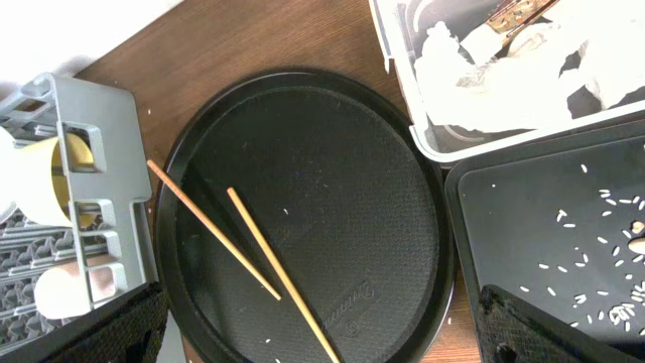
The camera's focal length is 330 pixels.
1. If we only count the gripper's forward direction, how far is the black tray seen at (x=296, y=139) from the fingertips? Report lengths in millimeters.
274 mm
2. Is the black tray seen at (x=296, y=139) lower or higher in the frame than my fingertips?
Higher
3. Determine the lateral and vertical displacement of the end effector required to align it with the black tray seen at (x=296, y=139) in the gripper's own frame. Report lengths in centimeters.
Left 2.7 cm and down 3.7 cm
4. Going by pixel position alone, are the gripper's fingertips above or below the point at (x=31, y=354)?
Above
